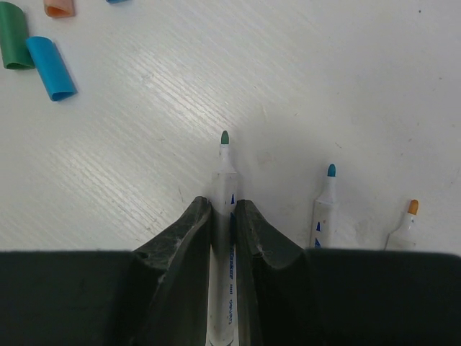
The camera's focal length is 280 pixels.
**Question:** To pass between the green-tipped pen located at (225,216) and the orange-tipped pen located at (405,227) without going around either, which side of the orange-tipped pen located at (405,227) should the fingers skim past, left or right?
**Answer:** Left

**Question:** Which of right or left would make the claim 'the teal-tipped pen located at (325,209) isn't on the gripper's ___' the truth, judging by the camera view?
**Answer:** Left

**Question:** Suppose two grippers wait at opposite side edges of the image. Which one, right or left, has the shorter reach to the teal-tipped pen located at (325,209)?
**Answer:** Right

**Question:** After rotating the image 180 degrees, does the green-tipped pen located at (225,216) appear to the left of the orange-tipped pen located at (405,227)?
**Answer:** No

